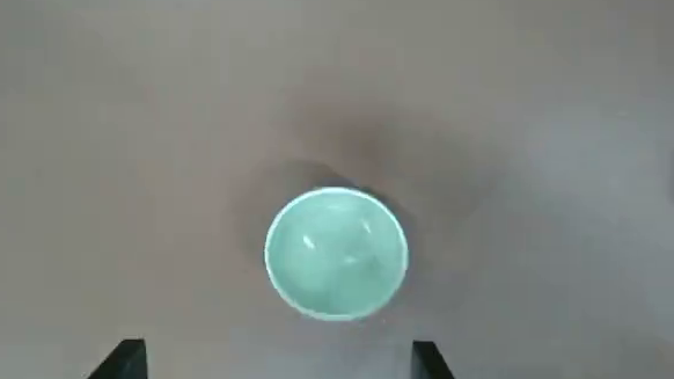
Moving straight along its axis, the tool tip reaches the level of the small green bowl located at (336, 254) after 10.4 inches.
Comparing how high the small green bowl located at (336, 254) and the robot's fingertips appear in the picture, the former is higher.
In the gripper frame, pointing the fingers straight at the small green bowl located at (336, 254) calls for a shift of 1.3 inches to the right and 1.2 inches down.
